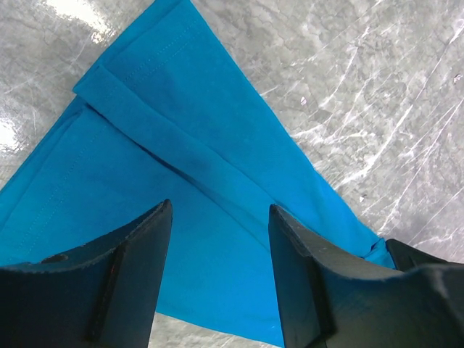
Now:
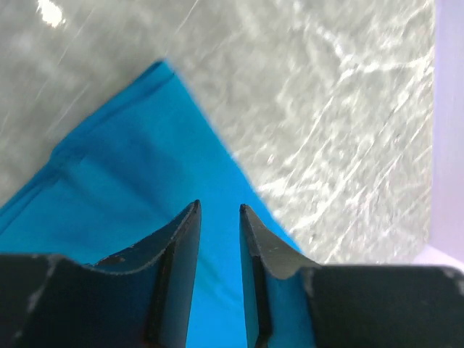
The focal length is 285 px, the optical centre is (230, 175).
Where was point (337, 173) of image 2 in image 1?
[384, 120]
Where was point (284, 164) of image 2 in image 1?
[320, 106]
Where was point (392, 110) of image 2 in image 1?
[447, 42]
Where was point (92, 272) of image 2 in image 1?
on the gripper
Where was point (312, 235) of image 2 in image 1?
[363, 193]
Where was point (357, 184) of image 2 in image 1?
[411, 134]
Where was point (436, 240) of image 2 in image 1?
out of view
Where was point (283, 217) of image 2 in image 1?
[326, 170]
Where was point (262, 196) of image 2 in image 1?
[299, 142]
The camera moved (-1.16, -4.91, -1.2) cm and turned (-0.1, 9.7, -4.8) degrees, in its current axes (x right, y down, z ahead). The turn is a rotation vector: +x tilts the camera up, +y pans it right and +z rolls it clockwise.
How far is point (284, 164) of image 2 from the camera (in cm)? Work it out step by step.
In image 1: (320, 106)
Lens distortion: small
Without the rotation = (320, 106) rotated by (0.1, -9.7, 4.8) degrees = (274, 114)
Shift in y = 114 - 164 = -50 px
Pixels from centre = 114 - 175 = -61 px
Depth = (focal length · move down - pixels from centre · move ahead) / shift = (285 · (-4.91) - (-61) · (-1.2)) / (-50) = (-1399.35 - 73.2) / (-50) = -1472.55 / (-50) = 29.5 cm
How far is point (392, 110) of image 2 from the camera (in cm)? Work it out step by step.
In image 1: (447, 42)
Lens distortion: small
Without the rotation = (447, 42) rotated by (0.1, -9.7, 4.8) degrees = (388, 70)
Shift in y = 70 - 110 = -40 px
Pixels from centre = 70 - 175 = -105 px
Depth = (focal length · move down - pixels from centre · move ahead) / shift = (285 · (-4.91) - (-105) · (-1.2)) / (-40) = (-1399.35 - 126) / (-40) = -1525.35 / (-40) = 38.1 cm
